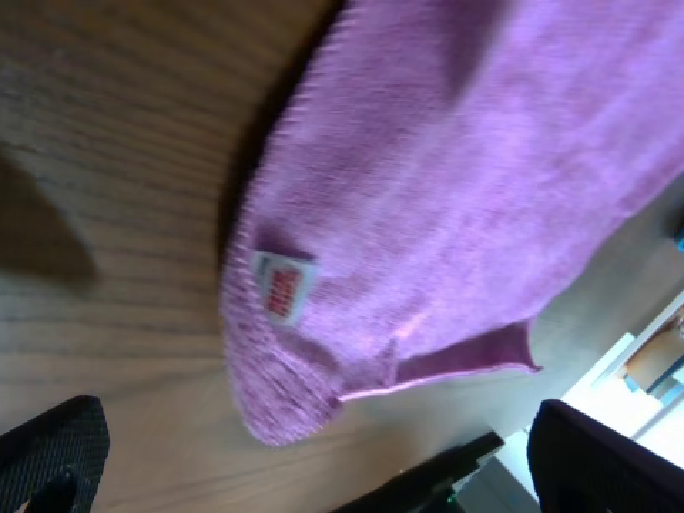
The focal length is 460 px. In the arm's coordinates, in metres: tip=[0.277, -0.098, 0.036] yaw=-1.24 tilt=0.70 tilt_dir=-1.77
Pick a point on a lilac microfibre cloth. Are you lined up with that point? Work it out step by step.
Lilac microfibre cloth: pixel (495, 121)
Going straight down, the gripper lands at: (219, 299)
Offset right in the picture ≈ 0.109 m
Offset up in the picture ≈ 0.013 m
Picture right, in the arm's axes = (cos(yaw), sin(yaw)) = (cos(-1.24), sin(-1.24)) = (0.325, -0.946)
Picture up, in the arm's axes = (-sin(yaw), cos(yaw)) = (0.946, 0.325)
Move = offset right * picture right + offset up * picture up = 0.109 * (0.325, -0.946) + 0.013 * (0.946, 0.325) = (0.048, -0.099) m
New position = tip + move = (0.277, -0.098) + (0.048, -0.099) = (0.325, -0.197) m
Distance to move = sqrt(0.048^2 + (-0.099)^2) = 0.110 m
Lined up (within 0.02 m)? 0.110 >= 0.02, so no
